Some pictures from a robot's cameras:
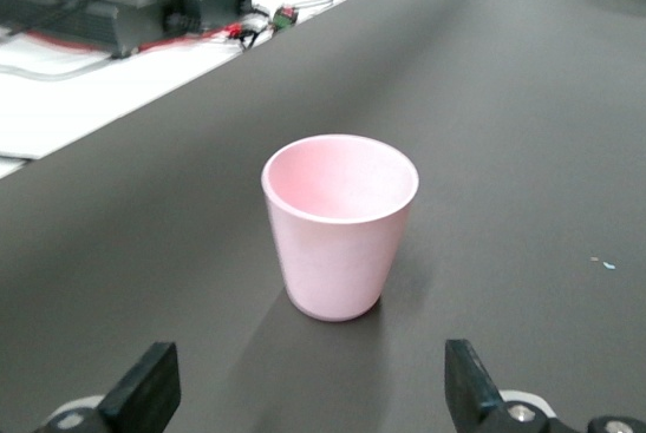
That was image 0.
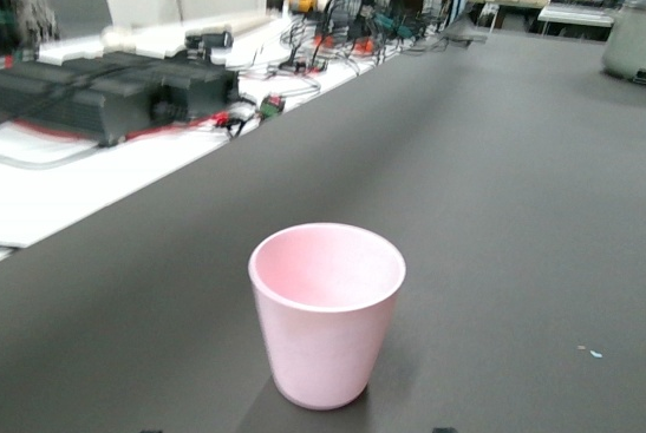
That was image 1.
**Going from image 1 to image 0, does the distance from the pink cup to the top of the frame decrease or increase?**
decrease

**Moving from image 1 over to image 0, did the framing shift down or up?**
down

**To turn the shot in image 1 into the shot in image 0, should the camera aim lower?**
yes

